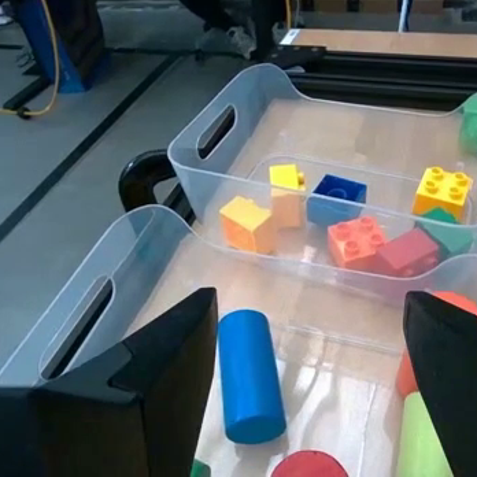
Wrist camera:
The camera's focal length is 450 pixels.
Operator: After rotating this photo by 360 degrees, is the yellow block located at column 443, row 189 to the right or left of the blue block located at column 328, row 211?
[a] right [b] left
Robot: [a]
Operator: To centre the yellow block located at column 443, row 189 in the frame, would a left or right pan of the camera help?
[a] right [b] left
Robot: [a]
